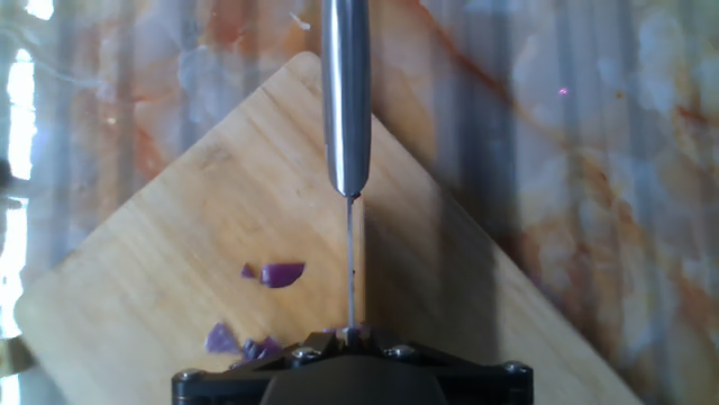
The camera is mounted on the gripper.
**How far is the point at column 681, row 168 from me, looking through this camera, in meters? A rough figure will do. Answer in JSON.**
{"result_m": 0.32}

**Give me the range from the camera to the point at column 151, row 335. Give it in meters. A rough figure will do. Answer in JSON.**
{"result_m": 0.29}

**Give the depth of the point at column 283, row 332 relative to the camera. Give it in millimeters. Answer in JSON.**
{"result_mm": 289}

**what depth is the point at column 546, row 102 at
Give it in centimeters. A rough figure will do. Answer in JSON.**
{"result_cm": 32}

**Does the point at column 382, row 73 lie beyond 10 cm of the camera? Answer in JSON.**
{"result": true}

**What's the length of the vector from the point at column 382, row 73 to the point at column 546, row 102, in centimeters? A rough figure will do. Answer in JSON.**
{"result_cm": 11}

